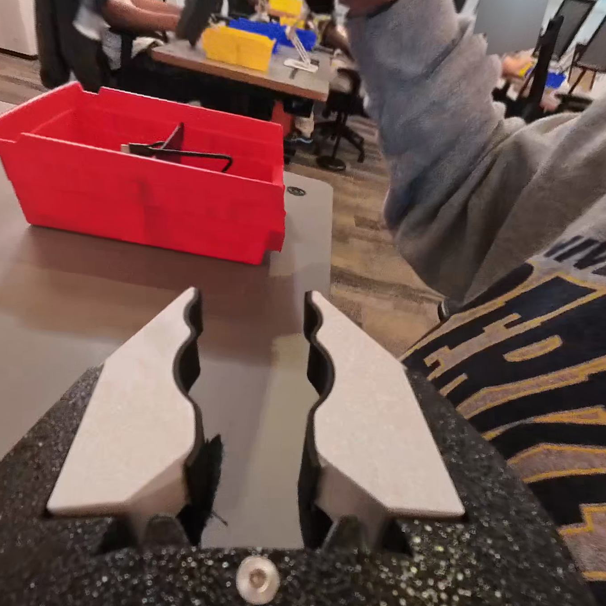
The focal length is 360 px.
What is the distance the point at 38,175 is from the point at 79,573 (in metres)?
0.40

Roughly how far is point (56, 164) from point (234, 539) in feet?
1.17

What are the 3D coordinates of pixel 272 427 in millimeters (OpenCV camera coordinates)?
(-26, 96, 267)

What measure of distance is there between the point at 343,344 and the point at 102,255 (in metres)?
0.35

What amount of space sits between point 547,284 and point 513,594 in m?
0.24

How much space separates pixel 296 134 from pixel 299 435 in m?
3.21

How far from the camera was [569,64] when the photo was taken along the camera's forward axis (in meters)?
3.09

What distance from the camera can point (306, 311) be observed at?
0.422ft

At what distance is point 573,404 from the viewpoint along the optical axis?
194 millimetres

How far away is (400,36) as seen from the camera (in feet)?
1.10

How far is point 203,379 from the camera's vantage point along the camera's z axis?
0.926 ft

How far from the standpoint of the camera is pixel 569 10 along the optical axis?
2646mm

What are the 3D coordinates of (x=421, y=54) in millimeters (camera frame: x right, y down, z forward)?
(95, -208, 342)

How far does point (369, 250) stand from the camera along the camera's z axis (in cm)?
210.8

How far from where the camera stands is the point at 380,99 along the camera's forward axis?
38.2 centimetres

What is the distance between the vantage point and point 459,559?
5.7 centimetres

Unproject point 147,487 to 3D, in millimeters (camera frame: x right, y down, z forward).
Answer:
(-28, 33, 59)

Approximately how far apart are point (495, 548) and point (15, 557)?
0.246 feet
